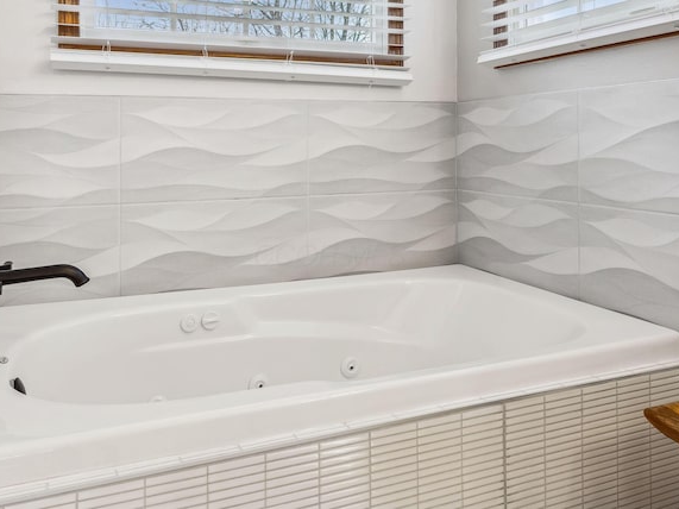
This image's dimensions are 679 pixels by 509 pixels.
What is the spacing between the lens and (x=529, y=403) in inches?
51.9

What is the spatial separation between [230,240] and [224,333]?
0.35 metres

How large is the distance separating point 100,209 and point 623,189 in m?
1.59

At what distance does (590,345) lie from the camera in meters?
1.46

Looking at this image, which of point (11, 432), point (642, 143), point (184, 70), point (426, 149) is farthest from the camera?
point (426, 149)

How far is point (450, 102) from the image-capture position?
8.05 feet

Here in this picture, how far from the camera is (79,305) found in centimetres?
188

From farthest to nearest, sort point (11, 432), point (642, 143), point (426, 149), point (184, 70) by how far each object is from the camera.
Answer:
1. point (426, 149)
2. point (184, 70)
3. point (642, 143)
4. point (11, 432)

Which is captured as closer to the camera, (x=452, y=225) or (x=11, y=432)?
(x=11, y=432)

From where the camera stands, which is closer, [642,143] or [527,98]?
[642,143]

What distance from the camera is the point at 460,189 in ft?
8.11

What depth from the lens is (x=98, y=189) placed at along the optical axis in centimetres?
196

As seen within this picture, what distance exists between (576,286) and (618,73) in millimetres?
645

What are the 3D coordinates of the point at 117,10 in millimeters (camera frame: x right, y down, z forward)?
(-708, -778, 1938)

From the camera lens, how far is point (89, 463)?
39.3 inches

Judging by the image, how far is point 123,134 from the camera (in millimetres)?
1965

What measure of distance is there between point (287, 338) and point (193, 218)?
520mm

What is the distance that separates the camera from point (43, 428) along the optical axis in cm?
104

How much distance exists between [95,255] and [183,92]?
608 millimetres

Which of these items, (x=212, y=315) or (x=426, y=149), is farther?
(x=426, y=149)

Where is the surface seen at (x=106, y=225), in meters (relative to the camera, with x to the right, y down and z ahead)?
(-0.76, -0.09, 1.98)

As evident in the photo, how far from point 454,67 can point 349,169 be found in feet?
2.07

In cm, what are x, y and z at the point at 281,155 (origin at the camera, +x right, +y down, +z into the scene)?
(-21, -35, 217)
